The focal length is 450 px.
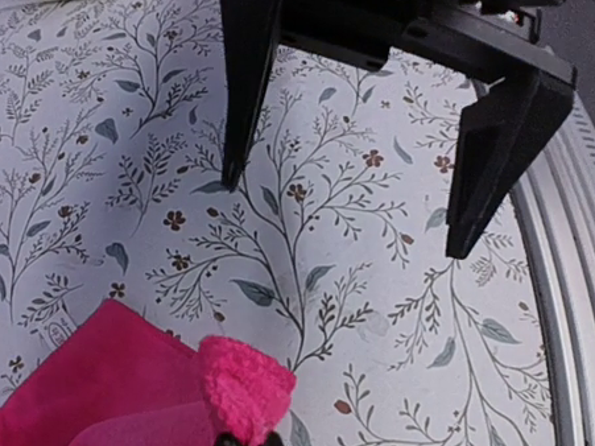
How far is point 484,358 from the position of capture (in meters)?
0.286

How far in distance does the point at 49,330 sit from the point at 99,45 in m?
0.325

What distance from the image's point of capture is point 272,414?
3.71 inches

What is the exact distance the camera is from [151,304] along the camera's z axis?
293mm

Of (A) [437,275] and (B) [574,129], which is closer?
(A) [437,275]

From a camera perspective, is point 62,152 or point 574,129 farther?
point 574,129

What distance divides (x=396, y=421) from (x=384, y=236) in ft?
0.438

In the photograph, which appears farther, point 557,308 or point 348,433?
point 557,308

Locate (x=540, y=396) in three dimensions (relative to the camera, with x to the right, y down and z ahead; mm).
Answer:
(174, 120, 272)

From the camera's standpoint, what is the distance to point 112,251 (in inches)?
12.26

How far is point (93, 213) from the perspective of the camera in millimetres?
328

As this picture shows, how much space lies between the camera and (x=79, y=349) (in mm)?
263

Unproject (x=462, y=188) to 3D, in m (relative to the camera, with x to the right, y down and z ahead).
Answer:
(0.071, -0.015, 0.184)

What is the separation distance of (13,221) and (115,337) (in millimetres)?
146

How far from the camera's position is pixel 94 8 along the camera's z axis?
19.05 inches

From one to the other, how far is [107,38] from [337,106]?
0.273 metres

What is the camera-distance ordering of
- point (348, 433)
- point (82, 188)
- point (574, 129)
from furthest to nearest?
point (574, 129)
point (82, 188)
point (348, 433)

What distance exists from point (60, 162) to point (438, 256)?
322mm

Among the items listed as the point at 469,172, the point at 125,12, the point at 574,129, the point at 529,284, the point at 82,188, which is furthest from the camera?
the point at 125,12

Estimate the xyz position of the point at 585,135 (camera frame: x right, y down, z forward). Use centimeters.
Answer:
(30.7, -9.1, 40.7)

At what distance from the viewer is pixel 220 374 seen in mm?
90

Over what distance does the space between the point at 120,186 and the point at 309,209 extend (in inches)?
5.98

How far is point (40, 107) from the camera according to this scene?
1.272ft
